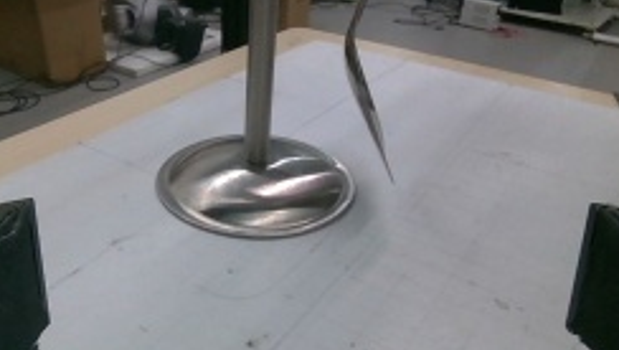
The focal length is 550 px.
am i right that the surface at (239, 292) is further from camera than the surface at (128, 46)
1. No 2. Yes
1. No
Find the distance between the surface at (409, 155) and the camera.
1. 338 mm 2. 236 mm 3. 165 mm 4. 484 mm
4. 484 mm
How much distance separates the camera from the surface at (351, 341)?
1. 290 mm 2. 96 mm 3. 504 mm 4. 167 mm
1. 290 mm
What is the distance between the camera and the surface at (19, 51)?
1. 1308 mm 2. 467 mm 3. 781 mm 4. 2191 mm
4. 2191 mm
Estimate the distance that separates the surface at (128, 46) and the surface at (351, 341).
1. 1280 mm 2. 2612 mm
2. 2612 mm
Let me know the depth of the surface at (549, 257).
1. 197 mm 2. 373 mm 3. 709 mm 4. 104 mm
2. 373 mm
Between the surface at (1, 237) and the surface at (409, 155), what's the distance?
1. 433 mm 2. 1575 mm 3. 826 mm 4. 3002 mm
1. 433 mm
